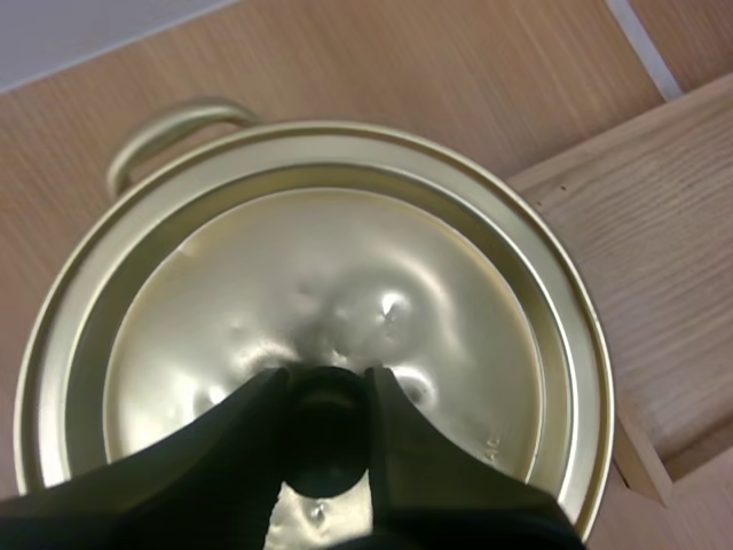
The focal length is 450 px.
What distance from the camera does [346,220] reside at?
14.5 cm

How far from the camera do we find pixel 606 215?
22.3 centimetres

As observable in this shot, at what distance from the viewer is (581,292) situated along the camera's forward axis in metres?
0.141

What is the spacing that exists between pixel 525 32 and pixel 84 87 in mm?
230

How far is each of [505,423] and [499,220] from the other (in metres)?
0.066

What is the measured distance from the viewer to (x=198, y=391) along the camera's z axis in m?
0.141

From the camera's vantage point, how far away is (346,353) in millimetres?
146

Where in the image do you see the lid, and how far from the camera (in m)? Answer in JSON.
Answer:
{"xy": [344, 264], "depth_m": 0.146}

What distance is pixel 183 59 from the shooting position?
0.729 ft

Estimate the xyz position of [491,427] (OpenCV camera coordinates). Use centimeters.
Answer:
(3.9, 5.1, 14.6)

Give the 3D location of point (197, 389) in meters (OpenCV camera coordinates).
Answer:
(-0.056, 0.037, 0.141)

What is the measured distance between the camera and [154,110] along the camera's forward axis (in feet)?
0.714

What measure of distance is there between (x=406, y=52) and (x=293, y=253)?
0.149m

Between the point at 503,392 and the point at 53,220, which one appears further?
the point at 53,220

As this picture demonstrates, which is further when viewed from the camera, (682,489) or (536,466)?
(682,489)

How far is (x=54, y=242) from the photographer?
205 mm
